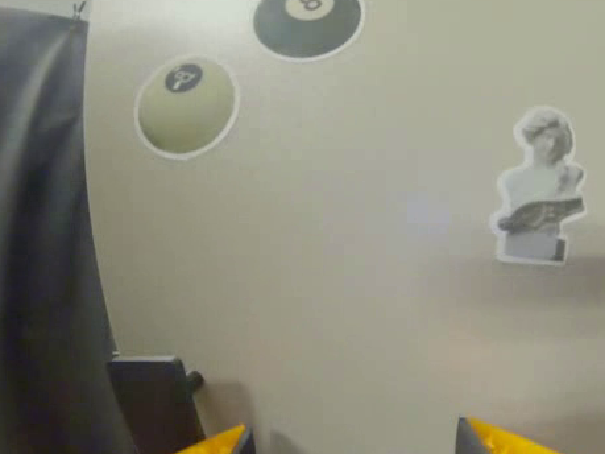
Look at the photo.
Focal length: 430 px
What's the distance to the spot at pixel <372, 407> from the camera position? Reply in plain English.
I'd say 13.5 cm.
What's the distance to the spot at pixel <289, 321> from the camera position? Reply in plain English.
I'd say 14.2 cm.
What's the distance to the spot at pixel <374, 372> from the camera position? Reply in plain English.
I'd say 13.6 cm.
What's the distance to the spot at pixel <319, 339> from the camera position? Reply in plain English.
I'd say 14.0 cm.
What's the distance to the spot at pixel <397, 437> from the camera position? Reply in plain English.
I'd say 13.2 cm.
